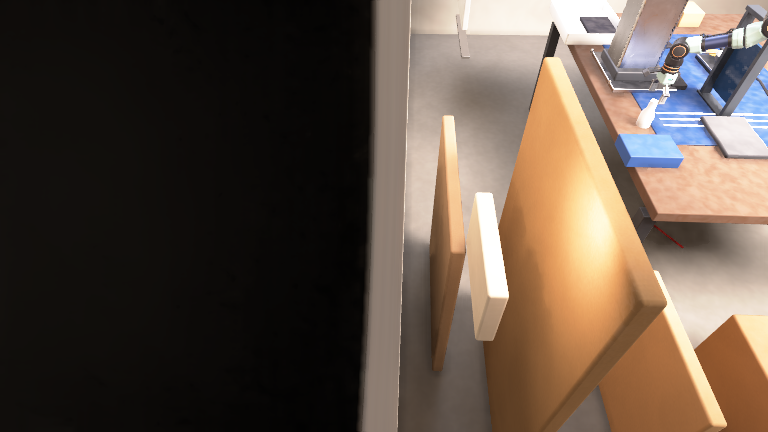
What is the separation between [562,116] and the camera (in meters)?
1.13

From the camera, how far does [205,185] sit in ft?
0.37

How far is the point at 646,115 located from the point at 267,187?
2.28m

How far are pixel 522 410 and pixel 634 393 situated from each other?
0.58 metres

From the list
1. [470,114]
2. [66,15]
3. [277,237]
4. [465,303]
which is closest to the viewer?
[66,15]

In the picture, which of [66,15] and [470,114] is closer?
[66,15]

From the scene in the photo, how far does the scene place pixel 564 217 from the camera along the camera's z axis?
1094 mm

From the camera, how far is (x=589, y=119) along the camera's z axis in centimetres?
337.1

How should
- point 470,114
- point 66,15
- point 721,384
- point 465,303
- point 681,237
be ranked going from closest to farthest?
point 66,15
point 721,384
point 465,303
point 681,237
point 470,114

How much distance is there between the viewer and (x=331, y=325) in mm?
325

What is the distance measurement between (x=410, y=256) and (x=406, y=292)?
0.24 m

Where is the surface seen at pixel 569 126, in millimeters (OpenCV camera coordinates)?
(458, -221, 1082)

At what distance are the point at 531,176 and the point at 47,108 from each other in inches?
56.37

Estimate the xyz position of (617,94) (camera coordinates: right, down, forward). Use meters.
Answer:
(1.201, -0.625, 2.255)

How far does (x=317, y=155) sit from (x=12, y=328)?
0.20m

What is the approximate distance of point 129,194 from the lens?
8.2 cm

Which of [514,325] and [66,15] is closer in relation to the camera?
[66,15]

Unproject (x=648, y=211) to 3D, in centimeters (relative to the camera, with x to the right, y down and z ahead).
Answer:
(105.8, -1.8, 175.4)

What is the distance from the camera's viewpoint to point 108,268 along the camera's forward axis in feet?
0.25

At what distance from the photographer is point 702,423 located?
4.252 ft

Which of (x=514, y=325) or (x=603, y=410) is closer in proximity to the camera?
(x=514, y=325)

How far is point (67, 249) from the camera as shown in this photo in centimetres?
6.7

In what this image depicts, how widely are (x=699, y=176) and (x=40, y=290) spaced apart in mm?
2238
